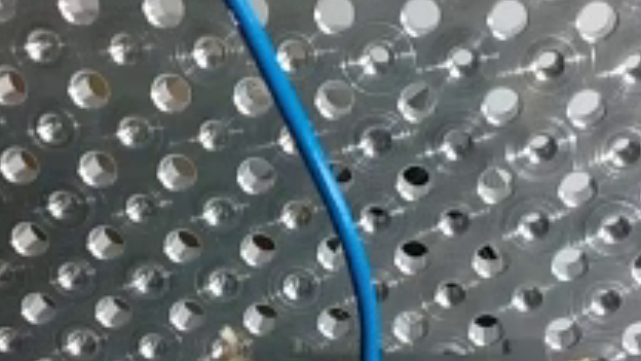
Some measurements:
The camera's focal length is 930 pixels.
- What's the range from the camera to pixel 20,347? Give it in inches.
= 10.3
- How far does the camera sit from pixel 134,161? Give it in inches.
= 9.4
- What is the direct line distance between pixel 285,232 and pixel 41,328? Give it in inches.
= 2.9
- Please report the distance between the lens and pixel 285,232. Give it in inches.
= 9.4
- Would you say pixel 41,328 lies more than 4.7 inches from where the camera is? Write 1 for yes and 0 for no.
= 1
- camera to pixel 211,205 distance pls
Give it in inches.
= 9.4
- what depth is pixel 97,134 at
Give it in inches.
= 9.3
